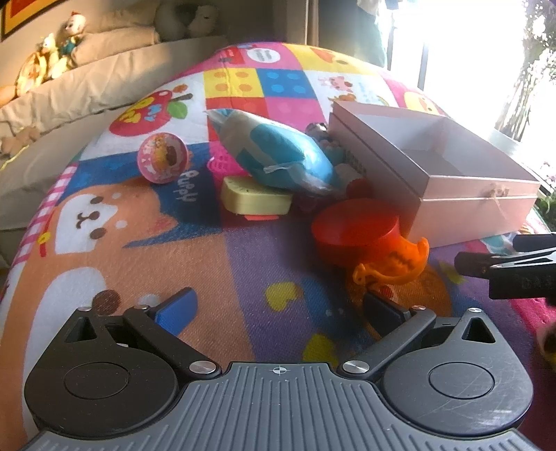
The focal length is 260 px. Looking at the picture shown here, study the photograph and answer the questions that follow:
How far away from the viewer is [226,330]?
0.14m

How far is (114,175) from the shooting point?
0.894ft

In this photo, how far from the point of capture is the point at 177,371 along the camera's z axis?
61 mm

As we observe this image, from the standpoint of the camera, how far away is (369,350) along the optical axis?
68 millimetres

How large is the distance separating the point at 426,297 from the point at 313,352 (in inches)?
3.53

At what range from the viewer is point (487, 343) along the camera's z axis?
6.3 cm

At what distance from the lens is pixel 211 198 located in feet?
0.78

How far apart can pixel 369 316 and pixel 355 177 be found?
0.446 ft

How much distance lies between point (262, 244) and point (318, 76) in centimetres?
42.3

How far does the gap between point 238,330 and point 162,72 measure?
1.19 m

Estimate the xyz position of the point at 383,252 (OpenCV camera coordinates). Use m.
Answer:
(0.064, 0.014, 0.151)

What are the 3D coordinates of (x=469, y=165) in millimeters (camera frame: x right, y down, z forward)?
(268, -90, 284)

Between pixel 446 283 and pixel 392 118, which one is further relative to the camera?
pixel 392 118

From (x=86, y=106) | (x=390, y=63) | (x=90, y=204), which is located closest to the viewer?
(x=90, y=204)

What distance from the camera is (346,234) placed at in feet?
0.53

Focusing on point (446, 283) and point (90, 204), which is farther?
point (90, 204)

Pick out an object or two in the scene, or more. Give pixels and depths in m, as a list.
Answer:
- blue tissue pack (278, 156): 0.179 m
- yellow case (255, 200): 0.191 m
- red round lid (354, 232): 0.161 m
- pink ball (162, 161): 0.247 m
- empty pink box (462, 205): 0.161 m

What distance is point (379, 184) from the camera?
204 mm
